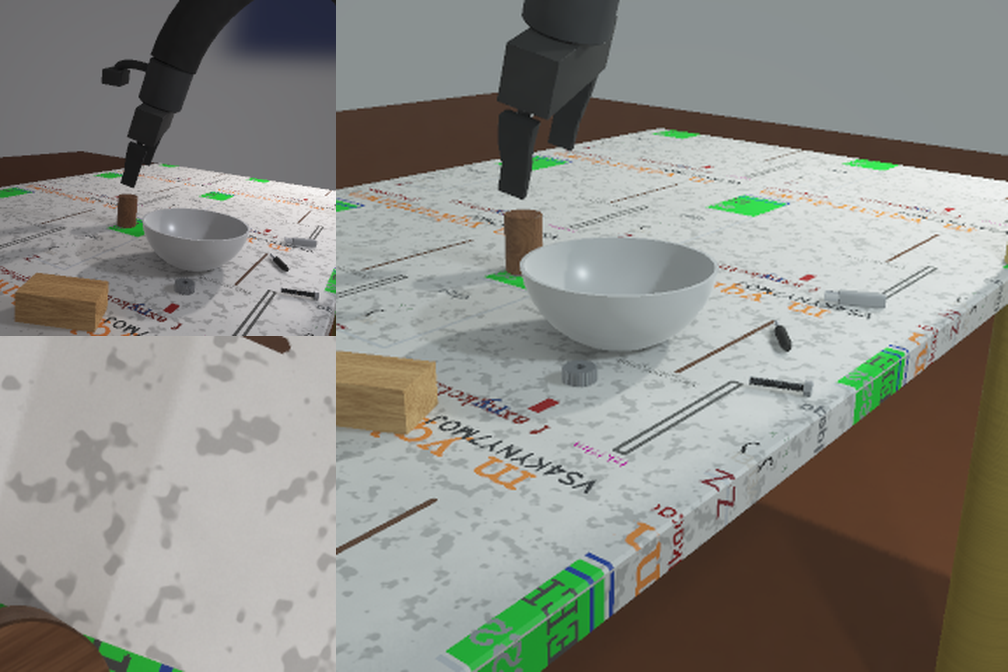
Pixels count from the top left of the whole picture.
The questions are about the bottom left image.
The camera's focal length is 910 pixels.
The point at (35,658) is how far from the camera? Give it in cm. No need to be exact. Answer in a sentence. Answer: From where the picture was taken, the point at (35,658) is about 18 centimeters away.
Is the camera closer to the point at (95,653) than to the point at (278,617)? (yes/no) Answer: Yes.
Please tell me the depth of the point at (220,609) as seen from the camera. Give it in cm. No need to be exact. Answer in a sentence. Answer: The distance from the camera to the point at (220,609) is 24 centimeters.
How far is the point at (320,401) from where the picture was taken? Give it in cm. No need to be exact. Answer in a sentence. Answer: The distance from the camera to the point at (320,401) is 25 centimeters.
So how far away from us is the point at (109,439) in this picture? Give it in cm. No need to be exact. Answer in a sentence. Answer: The point at (109,439) sits 24 centimeters from the camera.
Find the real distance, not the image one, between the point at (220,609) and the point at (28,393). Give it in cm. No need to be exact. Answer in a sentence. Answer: In the real scene, the point at (220,609) and the point at (28,393) are separated by 8 centimeters, point to point.
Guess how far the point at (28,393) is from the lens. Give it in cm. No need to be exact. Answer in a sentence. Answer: Along the camera's viewing axis, the point at (28,393) is 23 centimeters out.
